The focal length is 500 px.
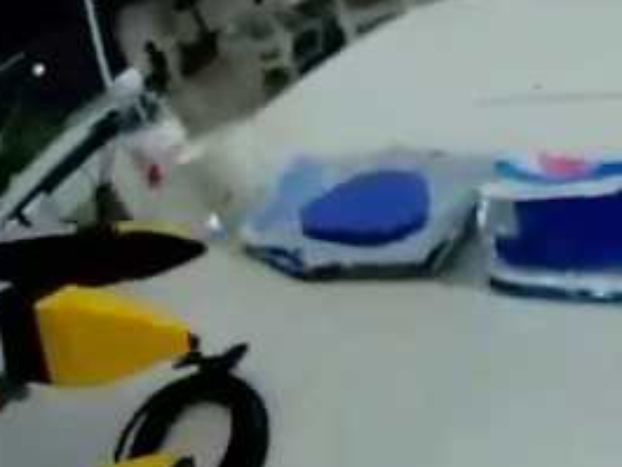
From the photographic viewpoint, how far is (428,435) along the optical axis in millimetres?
197

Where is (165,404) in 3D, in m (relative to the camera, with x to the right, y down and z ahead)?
(-0.098, 0.104, 0.295)

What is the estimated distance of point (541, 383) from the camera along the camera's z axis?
0.19 meters

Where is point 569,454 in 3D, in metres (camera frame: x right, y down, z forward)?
(0.091, 0.084, 0.154)

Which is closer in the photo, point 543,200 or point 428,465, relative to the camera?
point 428,465

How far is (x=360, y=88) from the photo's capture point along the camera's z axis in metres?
0.67

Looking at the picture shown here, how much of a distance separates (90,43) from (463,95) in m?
0.51

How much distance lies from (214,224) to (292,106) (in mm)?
313

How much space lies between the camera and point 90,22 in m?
0.60

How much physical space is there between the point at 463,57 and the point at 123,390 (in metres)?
0.54

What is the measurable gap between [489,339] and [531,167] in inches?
4.08

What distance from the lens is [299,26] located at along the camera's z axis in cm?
344.8

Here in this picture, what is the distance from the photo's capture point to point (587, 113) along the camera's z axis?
33.9cm

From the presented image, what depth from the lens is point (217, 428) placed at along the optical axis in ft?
0.88

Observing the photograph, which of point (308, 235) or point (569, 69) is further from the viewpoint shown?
point (569, 69)

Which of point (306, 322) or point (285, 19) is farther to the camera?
point (285, 19)

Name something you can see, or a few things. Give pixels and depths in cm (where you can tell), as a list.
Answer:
- larger flat packet [372, 210]: 34.4 cm
- black cable coil [195, 440]

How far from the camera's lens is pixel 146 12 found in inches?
205.91
